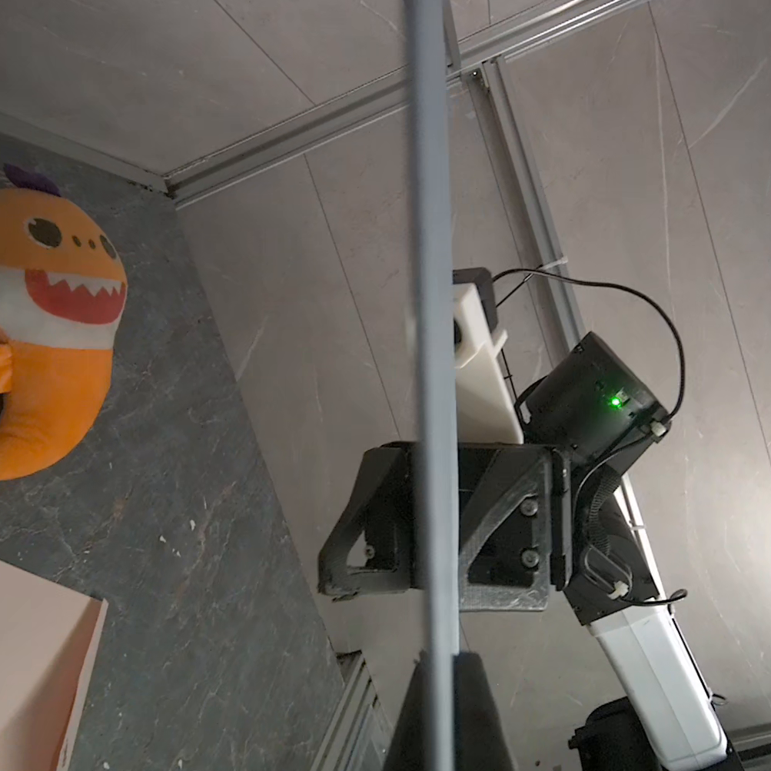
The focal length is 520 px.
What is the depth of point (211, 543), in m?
0.58
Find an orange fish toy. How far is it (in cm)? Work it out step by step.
Pixel: (37, 263)
Opposite edges: (31, 473), (42, 176)
Size in the image = √((42 − 31)² + (473 − 176)²) = 297 px
True size ≈ 21.5 cm
Depth = focal length × true size / size in the image = 520 × 21.5 / 297 = 37.6 cm
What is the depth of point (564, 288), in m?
0.72
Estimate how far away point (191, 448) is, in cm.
59.6
